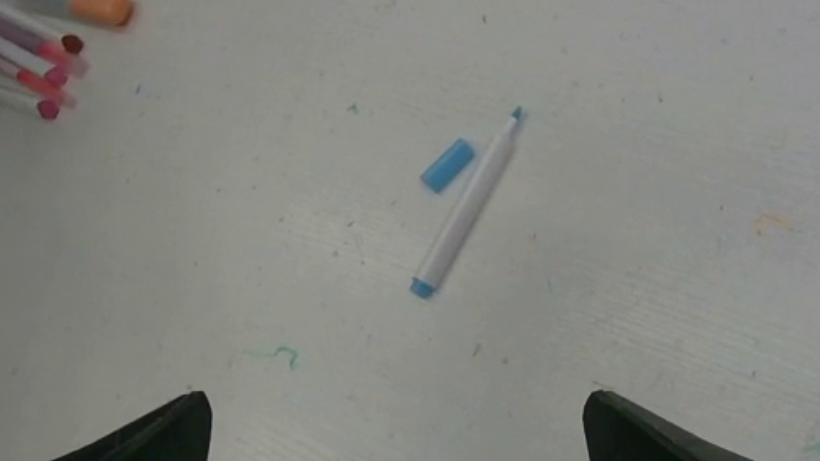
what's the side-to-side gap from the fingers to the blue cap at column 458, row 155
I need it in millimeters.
Right 31 millimetres
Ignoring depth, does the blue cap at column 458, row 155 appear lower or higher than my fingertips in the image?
Higher
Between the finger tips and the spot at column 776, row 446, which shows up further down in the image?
The spot at column 776, row 446
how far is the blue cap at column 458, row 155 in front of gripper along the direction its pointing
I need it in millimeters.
199 millimetres
